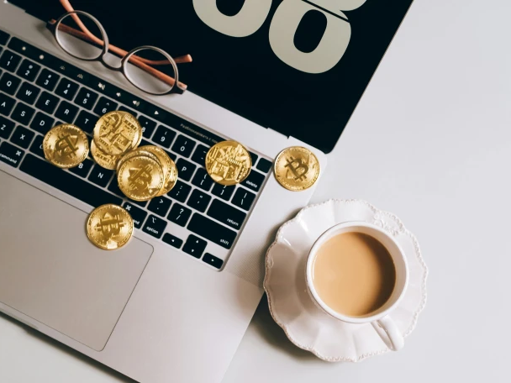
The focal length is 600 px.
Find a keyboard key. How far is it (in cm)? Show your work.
Location: (67, 182)
Edge pixels: (23, 162), (119, 205)
Size in pixels = √((119 − 23)² + (205 − 162)²) = 105 px
Real size ≈ 9.2 cm
Depth = focal length × real size / size in pixels = 600 × 9.2 / 105 = 52.6 cm
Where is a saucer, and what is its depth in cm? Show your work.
Location: (297, 294)
Edge pixels: (304, 208), (366, 356)
Size in pixels = √((366 − 304)² + (356 − 208)²) = 160 px
Real size ≈ 13.7 cm
Depth = focal length × real size / size in pixels = 600 × 13.7 / 160 = 51.4 cm
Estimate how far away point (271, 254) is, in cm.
51.1
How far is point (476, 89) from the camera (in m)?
0.56
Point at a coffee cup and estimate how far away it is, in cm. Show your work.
Location: (358, 277)
Edge pixels: (329, 228), (400, 348)
Size in pixels = √((400 − 329)² + (348 − 228)²) = 139 px
Real size ≈ 11.2 cm
Depth = focal length × real size / size in pixels = 600 × 11.2 / 139 = 48.3 cm
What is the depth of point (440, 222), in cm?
55.4
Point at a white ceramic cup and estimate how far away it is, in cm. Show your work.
Location: (392, 301)
Edge pixels: (338, 224), (398, 348)
Size in pixels = √((398 − 338)² + (348 − 224)²) = 138 px
Real size ≈ 10.8 cm
Depth = focal length × real size / size in pixels = 600 × 10.8 / 138 = 47.0 cm
